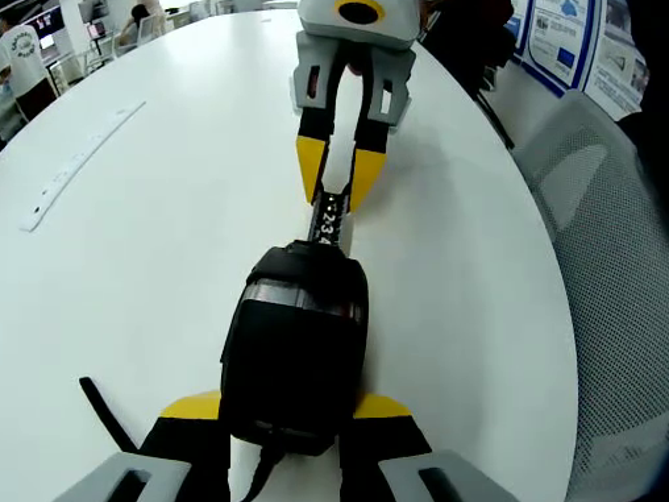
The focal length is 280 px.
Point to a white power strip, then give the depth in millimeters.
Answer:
[77,160], 252 millimeters

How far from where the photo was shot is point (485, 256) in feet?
0.697

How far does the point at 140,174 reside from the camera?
0.233 metres

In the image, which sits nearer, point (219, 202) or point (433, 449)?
point (433, 449)

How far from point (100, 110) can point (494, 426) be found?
2.324 feet

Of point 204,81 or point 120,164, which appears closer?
point 120,164

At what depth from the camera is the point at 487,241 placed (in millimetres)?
222

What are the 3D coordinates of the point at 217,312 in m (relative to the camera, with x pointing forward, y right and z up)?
(0.163, -0.073, -0.040)

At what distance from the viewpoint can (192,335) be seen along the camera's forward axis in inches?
5.99

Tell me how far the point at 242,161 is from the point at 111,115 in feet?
1.107

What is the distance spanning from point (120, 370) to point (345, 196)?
203 mm

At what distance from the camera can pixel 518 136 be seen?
5.518 feet

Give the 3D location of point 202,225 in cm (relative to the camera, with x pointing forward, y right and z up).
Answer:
(20.1, -10.3, 2.0)

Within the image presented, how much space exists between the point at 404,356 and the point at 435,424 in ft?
0.160

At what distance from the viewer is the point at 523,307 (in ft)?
0.614

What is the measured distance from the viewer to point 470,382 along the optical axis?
5.99 inches

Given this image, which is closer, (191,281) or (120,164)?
(191,281)

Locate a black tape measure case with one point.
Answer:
(293, 347)

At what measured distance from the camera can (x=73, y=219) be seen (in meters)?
0.192
